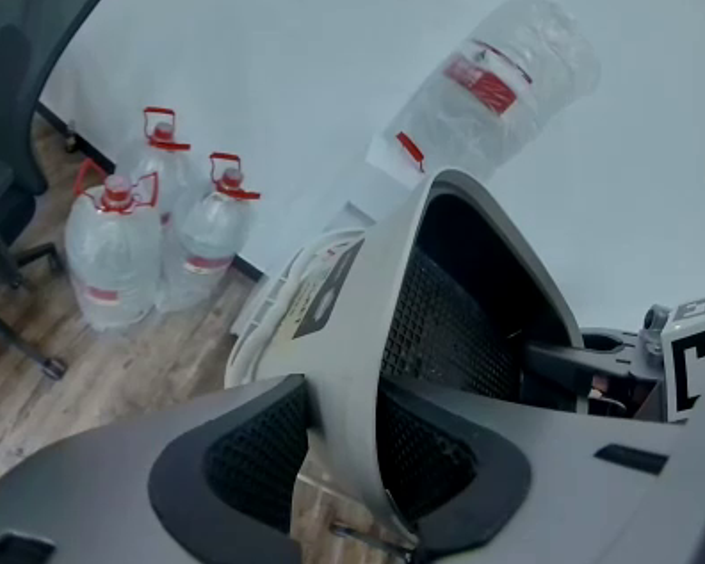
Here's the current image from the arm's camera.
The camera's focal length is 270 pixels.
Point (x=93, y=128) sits 76.3 cm from the camera.
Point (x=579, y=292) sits 99.2 cm from the camera.
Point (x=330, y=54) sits 57.1 cm from the camera.
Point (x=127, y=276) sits 55.9 cm from the camera.
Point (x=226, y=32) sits 53.7 cm from the camera.
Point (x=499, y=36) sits 35.9 cm from the camera.
